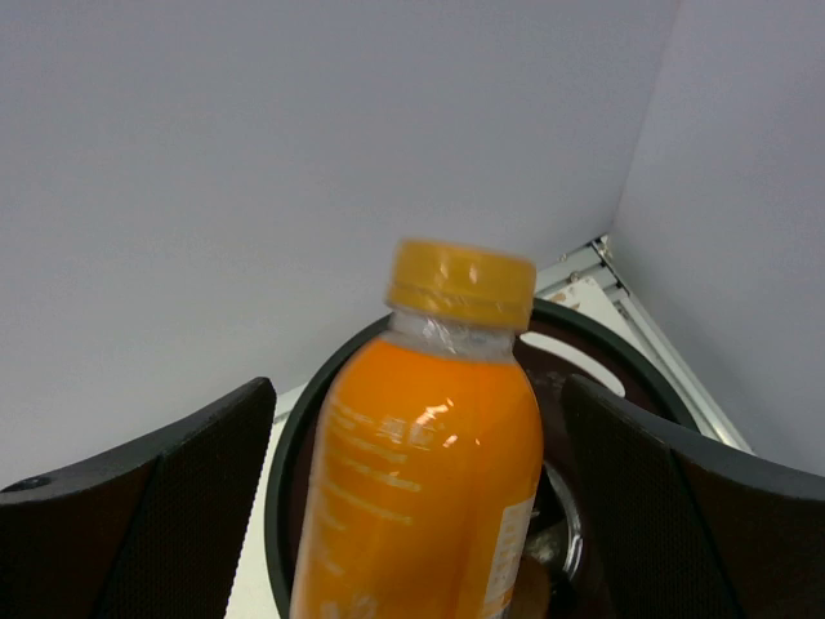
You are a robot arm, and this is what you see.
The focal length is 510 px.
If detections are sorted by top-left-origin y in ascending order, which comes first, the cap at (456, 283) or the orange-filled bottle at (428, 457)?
the cap
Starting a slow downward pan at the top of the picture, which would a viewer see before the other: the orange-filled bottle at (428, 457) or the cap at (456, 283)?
the cap
